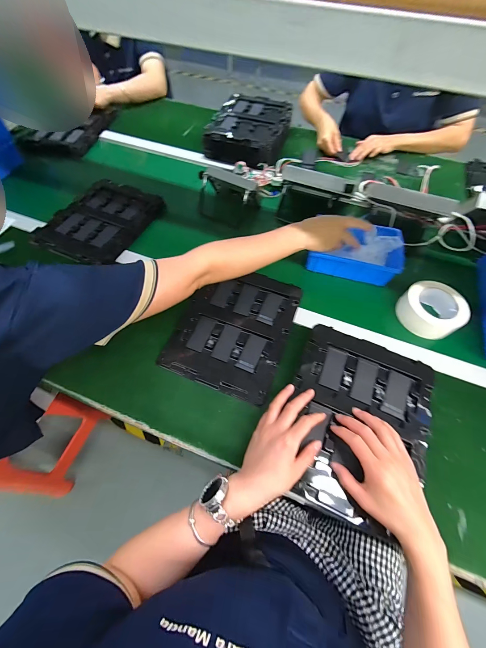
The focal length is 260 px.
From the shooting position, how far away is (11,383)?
38.7 cm

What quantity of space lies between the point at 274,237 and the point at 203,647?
50.9cm

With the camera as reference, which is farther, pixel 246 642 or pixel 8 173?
pixel 8 173

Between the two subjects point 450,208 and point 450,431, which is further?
point 450,208

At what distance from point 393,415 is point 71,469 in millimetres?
1143

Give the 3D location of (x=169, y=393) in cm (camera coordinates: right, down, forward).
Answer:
(-13.5, 12.9, 47.6)

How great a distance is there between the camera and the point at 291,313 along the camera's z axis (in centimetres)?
55.3

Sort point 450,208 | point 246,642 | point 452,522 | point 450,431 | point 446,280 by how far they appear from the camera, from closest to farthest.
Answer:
1. point 246,642
2. point 452,522
3. point 450,431
4. point 450,208
5. point 446,280

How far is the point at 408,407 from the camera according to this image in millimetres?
428

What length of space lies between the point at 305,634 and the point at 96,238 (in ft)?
2.485

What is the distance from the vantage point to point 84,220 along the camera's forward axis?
0.662 metres

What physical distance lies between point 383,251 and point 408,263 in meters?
0.259

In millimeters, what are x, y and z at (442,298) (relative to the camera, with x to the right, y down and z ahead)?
(415, -52, 536)

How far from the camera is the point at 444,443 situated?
1.433 ft

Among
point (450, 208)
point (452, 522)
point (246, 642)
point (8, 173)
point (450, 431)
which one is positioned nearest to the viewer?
point (246, 642)

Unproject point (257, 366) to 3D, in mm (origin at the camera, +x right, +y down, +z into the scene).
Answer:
(27, 81, 496)

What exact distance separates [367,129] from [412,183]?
321 mm

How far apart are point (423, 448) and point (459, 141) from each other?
95.1 centimetres

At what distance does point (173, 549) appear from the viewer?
354mm

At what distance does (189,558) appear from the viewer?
1.164ft

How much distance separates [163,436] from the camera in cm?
43.6

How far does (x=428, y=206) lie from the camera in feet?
2.009

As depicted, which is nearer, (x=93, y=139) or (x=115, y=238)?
(x=115, y=238)
